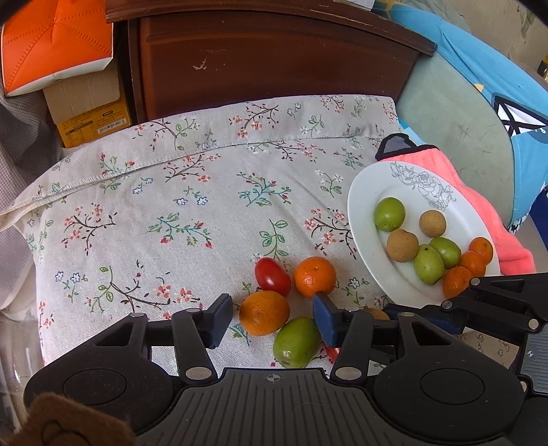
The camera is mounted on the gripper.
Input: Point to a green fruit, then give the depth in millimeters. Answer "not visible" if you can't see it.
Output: (296, 341), 141 millimetres
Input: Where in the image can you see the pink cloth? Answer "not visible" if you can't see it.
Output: (480, 213)
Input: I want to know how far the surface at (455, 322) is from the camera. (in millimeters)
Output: 121 millimetres
